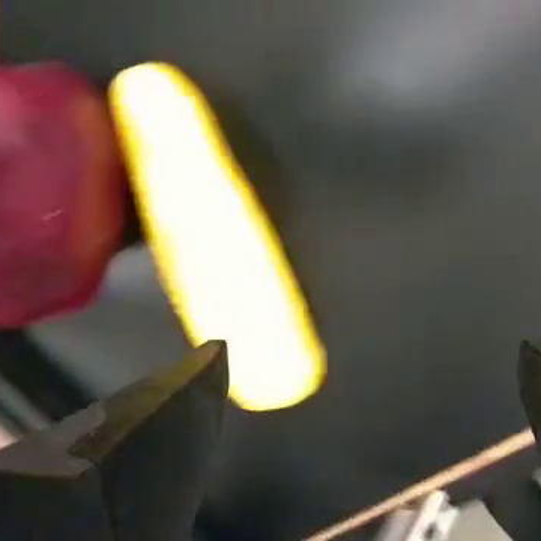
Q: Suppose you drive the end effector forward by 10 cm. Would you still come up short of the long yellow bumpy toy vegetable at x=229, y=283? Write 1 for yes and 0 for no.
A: 0
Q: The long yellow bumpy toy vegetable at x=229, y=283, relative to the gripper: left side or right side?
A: Left.
